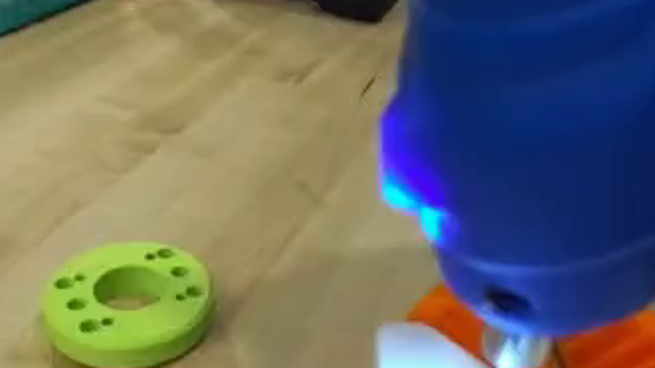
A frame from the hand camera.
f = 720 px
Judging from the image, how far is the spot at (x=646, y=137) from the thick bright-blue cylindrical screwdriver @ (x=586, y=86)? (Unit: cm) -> 1.2
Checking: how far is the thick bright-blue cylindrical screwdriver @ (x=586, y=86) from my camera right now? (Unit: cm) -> 9.5
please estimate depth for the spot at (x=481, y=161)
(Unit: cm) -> 10.5
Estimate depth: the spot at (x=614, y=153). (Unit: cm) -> 9.9
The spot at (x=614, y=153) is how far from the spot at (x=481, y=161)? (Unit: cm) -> 1.8
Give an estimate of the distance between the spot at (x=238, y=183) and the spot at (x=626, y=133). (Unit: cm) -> 44.4
